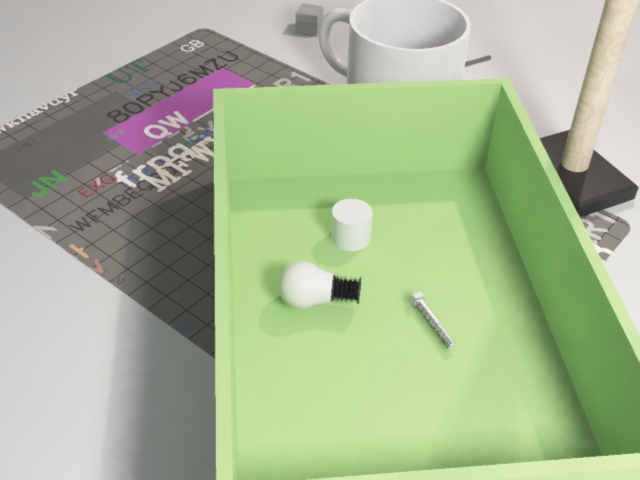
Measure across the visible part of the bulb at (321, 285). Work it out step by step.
Real span ≈ 4.8 cm
Edge pixels: (278, 285), (360, 285)
Span in the image = 360 − 278 = 82 px
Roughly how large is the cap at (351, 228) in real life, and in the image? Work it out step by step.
Real span ≈ 3.3 cm
Edge pixels: (350, 250), (353, 199)
Span in the image = √((353 − 350)² + (250 − 199)²) = 51 px
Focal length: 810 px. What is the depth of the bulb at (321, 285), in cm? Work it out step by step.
Depth = focal length × real span ÷ span in the image = 810 × 4.8 ÷ 82 = 47.4 cm
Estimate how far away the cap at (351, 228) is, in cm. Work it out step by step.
Depth = focal length × real span ÷ span in the image = 810 × 3.3 ÷ 51 = 52.4 cm
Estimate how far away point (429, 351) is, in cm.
46.8
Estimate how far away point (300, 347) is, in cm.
46.8
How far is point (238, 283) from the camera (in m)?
0.51
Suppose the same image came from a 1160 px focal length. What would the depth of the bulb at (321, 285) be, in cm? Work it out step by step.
Depth = focal length × real span ÷ span in the image = 1160 × 4.8 ÷ 82 = 67.9 cm
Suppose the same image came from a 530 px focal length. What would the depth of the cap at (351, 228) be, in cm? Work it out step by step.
Depth = focal length × real span ÷ span in the image = 530 × 3.3 ÷ 51 = 34.3 cm
